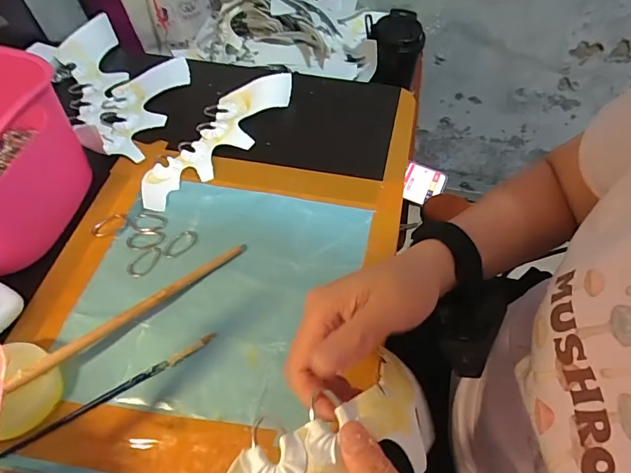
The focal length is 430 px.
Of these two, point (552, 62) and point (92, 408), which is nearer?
point (92, 408)

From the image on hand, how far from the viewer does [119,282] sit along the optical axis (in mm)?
412

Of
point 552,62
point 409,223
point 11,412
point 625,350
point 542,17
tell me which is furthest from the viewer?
point 552,62

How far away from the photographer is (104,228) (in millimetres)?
450

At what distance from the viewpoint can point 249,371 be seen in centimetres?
36.2

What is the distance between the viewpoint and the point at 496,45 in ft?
3.001

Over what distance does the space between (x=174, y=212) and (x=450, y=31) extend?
2.546 feet

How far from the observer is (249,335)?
0.378 metres

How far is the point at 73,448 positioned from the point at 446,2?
3.084ft

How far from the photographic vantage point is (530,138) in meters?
1.077

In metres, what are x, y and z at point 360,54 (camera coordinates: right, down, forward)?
(0.084, -0.332, 0.772)

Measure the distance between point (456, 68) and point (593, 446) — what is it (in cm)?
97.6

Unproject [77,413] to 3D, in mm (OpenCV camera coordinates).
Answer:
(-186, 139, 349)

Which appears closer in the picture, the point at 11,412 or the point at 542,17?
the point at 11,412

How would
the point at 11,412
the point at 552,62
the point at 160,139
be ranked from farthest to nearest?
the point at 552,62, the point at 160,139, the point at 11,412

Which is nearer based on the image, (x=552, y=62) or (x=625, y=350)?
(x=625, y=350)

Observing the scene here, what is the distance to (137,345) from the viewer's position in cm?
37.7

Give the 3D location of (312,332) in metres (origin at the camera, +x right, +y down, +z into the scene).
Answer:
(-0.001, 0.054, 0.243)

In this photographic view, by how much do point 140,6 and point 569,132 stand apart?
0.962m

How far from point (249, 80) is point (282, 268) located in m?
0.259

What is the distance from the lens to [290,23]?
27.71 inches

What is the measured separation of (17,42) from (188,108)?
236 mm

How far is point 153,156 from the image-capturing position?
499 millimetres
